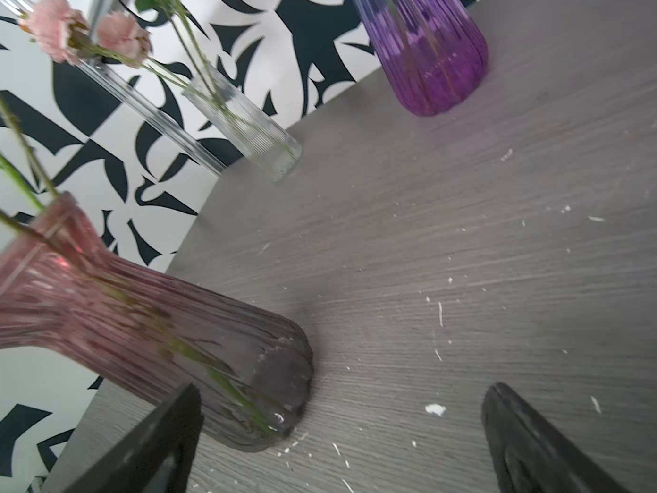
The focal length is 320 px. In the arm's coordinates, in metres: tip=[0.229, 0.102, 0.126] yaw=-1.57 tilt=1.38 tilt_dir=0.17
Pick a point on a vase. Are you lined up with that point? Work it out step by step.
Vase: pixel (60, 295)
Spot straight below the gripper: (504, 477)
Offset right in the image ≈ -0.144 m
Offset up in the image ≈ 0.069 m
Image right, in the arm's axes = (cos(yaw), sin(yaw)) = (cos(-1.57), sin(-1.57)) = (0.001, -1.000)
Image up, in the arm's axes = (-sin(yaw), cos(yaw)) = (1.000, 0.001)
Move = offset right × image right + offset up × image up = -0.144 × (0.001, -1.000) + 0.069 × (1.000, 0.001) = (0.069, 0.144) m
Goal = tip + move = (0.229, 0.102) + (0.069, 0.144) = (0.298, 0.246) m
Length of the move = √(0.069² + 0.144²) = 0.160 m
Lined up (within 0.02 m)? 0.160 ≥ 0.02, so no
